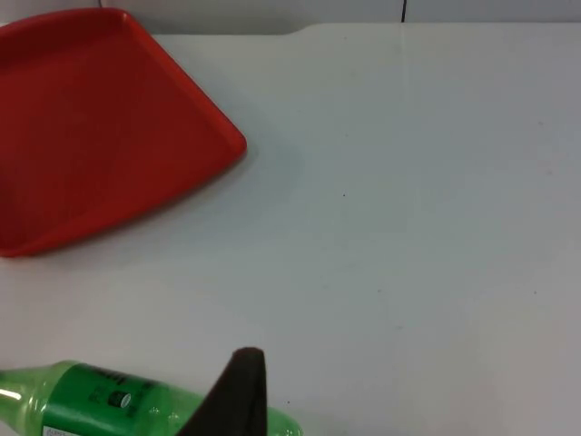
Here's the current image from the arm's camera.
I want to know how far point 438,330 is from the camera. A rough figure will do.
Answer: About 0.43 meters
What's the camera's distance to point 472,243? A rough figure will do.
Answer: About 0.48 meters
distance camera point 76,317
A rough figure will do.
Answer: About 0.45 meters
